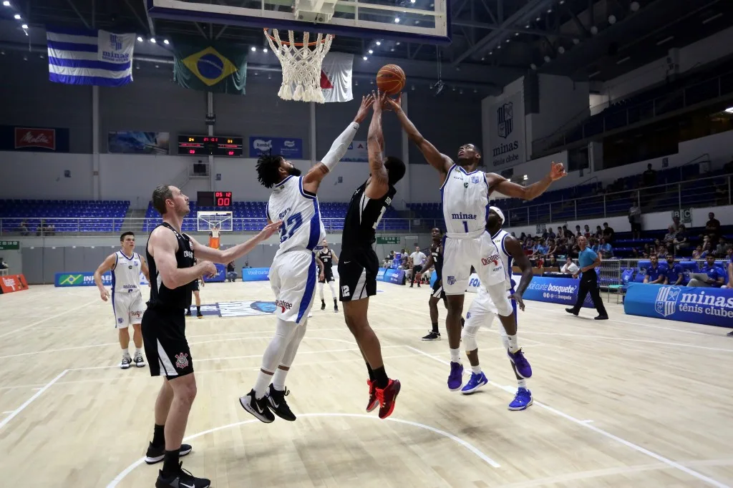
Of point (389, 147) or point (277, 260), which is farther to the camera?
point (389, 147)

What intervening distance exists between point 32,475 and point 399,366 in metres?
4.25

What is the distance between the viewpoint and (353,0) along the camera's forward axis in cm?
888

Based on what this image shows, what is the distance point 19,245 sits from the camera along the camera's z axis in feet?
85.0

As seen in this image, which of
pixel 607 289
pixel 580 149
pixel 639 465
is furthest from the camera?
pixel 580 149

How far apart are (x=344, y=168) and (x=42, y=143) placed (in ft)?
60.3

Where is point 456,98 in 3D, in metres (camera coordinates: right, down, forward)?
(6.44, -10.45, 34.50)

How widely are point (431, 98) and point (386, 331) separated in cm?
2758

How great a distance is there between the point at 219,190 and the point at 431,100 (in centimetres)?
1597

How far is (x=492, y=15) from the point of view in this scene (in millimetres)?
23422

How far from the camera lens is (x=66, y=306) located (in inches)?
623

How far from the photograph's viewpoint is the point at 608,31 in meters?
22.6

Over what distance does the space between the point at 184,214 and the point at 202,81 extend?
64.9 ft

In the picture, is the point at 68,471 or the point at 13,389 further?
the point at 13,389

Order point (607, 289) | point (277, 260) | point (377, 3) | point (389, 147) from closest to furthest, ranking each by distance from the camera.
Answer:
point (277, 260) < point (377, 3) < point (607, 289) < point (389, 147)

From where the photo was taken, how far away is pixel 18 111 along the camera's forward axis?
28.0m

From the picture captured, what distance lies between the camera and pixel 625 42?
2419 cm

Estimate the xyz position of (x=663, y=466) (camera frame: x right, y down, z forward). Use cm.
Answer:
(203, 152, 329)

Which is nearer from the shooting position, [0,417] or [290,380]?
[0,417]

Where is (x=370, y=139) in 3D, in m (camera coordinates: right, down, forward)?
(0.03, -0.90, 4.12)

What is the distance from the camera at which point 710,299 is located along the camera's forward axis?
382 inches

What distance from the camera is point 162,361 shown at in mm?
3174

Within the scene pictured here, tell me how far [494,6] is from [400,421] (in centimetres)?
2477
